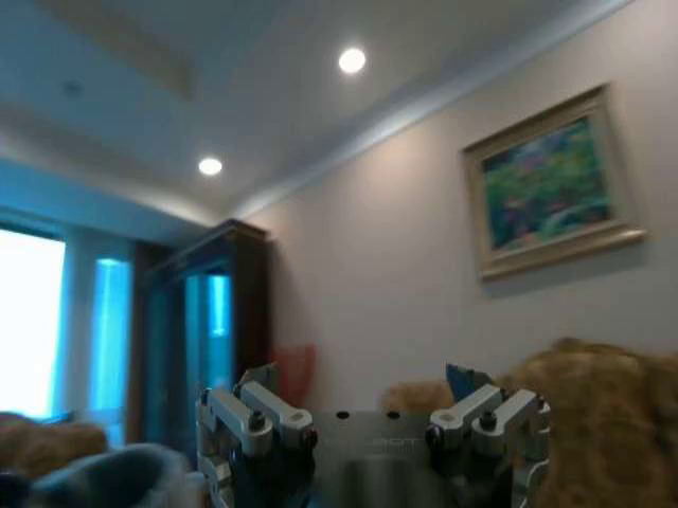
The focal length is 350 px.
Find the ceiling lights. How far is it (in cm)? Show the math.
Pixel: (354, 60)
Opposite edges: (338, 60), (366, 60)
Apparent span = 366 - 338 = 28 px
Real span ~ 18.6 cm
Depth = focal length * real span / apparent span = 350 * 18.6 / 28 = 232.5 cm
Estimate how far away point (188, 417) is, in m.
2.975
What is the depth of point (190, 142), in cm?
282.9
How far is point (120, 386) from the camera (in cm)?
360.5
